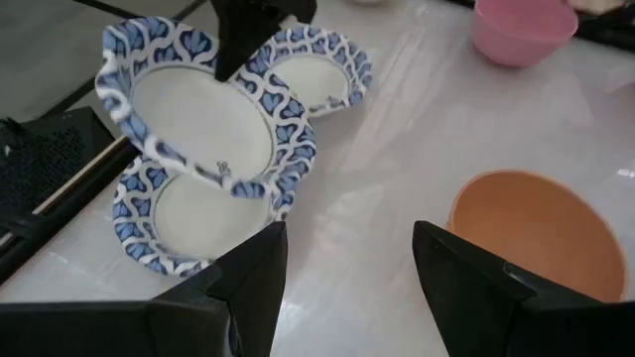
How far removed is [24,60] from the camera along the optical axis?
1773 millimetres

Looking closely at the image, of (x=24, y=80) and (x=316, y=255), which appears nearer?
(x=316, y=255)

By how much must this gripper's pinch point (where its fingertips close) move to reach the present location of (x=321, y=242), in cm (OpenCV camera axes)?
(-0.8, 4.8, 25.4)

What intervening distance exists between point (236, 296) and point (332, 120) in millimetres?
428

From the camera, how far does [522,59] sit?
51.8 centimetres

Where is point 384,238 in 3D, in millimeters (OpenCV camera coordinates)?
(74, 64, 369)

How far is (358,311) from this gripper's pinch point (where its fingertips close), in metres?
0.241

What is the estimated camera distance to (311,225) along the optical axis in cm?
37.4

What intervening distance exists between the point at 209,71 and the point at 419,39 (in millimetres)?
440

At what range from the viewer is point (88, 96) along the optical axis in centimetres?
165.5

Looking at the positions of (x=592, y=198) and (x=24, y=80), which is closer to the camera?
(x=592, y=198)

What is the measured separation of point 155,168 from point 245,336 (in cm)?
36.5

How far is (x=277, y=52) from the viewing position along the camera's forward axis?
0.527m

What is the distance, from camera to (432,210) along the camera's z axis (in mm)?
392

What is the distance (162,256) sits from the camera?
32.6 centimetres

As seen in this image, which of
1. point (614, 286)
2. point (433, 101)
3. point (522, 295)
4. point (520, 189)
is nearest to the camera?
point (522, 295)

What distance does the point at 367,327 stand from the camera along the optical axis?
12.34 inches

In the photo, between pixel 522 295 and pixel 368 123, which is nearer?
pixel 522 295

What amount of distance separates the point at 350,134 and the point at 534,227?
250 millimetres

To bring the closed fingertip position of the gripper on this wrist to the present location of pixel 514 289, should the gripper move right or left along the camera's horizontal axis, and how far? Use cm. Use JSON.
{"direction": "right", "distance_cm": 2.8}

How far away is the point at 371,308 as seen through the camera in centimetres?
32.4

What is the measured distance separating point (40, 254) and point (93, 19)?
2.364 meters

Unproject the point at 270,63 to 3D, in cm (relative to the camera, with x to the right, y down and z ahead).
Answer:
(-8.1, -19.4, 52.4)

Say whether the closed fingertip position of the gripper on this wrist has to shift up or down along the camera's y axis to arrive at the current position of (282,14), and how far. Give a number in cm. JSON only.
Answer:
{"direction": "up", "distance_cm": 17.9}

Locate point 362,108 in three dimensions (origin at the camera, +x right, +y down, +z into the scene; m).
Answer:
(0.065, -0.113, 0.490)

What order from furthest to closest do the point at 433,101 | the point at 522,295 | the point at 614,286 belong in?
the point at 433,101 > the point at 614,286 > the point at 522,295

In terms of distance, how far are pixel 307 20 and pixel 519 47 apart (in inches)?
16.00
